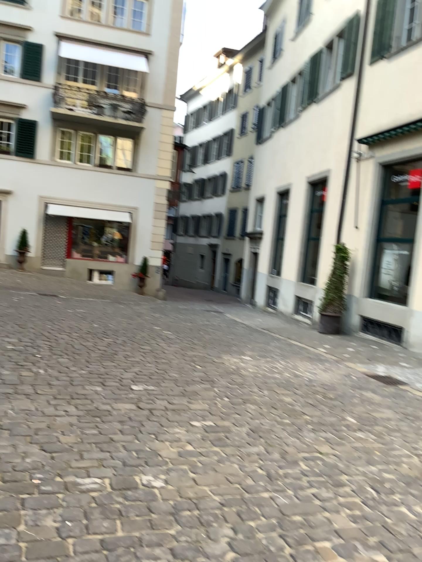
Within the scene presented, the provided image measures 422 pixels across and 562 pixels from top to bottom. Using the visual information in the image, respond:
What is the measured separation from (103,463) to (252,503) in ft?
2.94

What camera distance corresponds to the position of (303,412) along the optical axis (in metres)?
4.29

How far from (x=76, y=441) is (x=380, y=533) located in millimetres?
1855

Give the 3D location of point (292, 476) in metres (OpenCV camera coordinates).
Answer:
(0.51, 1.26, 2.92)

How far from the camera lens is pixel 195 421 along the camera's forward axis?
369 centimetres

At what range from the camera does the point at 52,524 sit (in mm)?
2115

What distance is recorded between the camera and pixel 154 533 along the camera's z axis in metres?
2.16

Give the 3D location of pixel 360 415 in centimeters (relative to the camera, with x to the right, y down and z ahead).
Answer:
(142, 133, 444)

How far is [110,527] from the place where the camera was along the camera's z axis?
2.16m

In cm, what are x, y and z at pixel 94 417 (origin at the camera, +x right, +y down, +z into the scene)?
(-87, 107, 351)

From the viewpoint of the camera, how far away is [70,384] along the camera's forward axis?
167 inches

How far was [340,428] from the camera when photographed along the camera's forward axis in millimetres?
3984

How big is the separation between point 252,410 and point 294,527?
1.81 metres

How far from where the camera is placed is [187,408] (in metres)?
4.00

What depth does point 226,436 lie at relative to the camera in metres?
3.44
